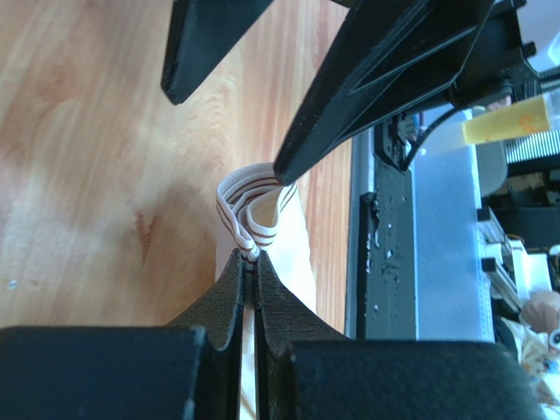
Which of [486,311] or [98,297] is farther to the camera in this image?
[486,311]

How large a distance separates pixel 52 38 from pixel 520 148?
412.9cm

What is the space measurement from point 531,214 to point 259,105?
3.263 meters

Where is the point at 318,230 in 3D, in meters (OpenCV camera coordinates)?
(0.030, 0.017, 0.308)

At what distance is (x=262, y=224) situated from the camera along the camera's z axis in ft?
0.497

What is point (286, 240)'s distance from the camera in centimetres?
15.6

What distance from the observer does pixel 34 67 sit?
14.7 centimetres

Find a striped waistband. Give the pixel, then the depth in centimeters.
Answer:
(251, 205), 15.8 centimeters

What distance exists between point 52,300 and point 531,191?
13.709 ft

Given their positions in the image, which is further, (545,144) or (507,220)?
(545,144)

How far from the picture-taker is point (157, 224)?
185 mm

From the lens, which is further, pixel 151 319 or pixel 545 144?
pixel 545 144

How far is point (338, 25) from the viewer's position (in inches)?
15.91

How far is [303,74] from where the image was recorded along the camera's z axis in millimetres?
329

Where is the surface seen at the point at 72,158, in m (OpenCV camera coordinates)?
(-0.088, -0.022, 0.154)

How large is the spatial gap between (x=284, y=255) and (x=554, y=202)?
158.86 inches

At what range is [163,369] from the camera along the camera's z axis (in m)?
0.031

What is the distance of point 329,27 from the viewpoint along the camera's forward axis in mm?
387
